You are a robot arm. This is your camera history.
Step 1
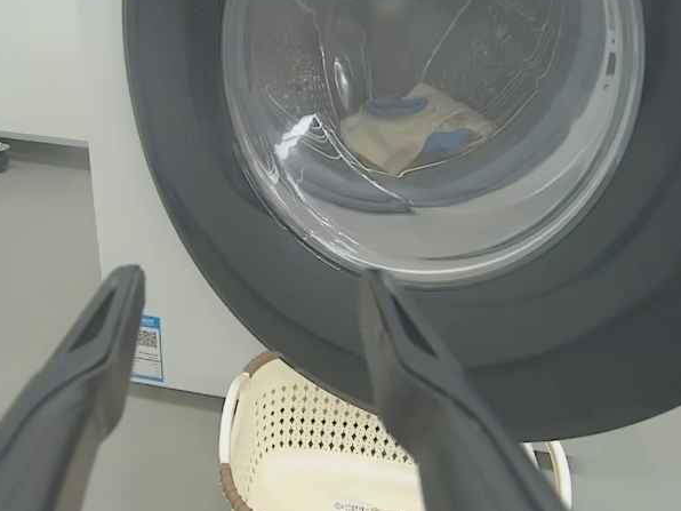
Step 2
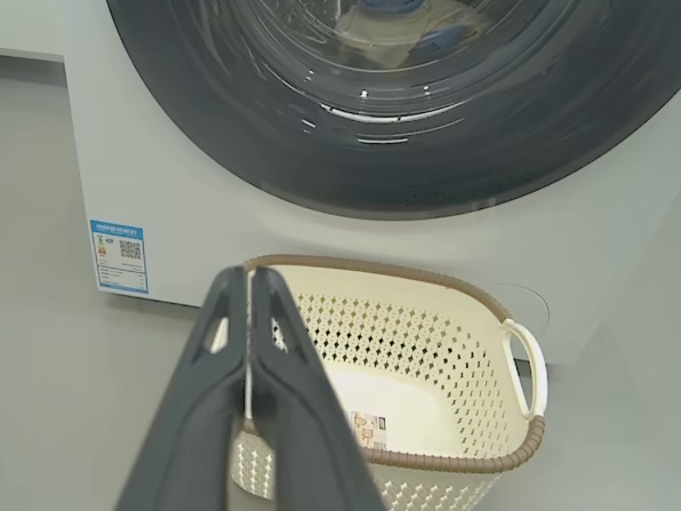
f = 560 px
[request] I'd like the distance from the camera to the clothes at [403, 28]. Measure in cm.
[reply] 55.9cm
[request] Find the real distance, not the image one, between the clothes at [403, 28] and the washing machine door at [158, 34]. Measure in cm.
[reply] 25.1cm
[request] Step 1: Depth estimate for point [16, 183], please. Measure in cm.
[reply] 116.4cm
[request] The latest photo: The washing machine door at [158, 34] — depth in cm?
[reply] 43.6cm
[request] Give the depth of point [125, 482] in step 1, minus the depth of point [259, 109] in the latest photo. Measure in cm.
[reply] 12.2cm
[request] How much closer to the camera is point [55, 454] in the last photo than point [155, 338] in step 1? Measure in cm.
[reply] 10.3cm
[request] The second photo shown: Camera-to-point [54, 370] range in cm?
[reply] 61.6cm
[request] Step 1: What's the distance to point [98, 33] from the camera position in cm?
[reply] 45.6cm
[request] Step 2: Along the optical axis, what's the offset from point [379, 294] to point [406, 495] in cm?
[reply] -15.3cm
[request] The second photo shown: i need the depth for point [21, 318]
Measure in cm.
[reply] 66.4cm
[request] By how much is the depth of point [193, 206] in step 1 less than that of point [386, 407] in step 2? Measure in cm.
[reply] 13.4cm
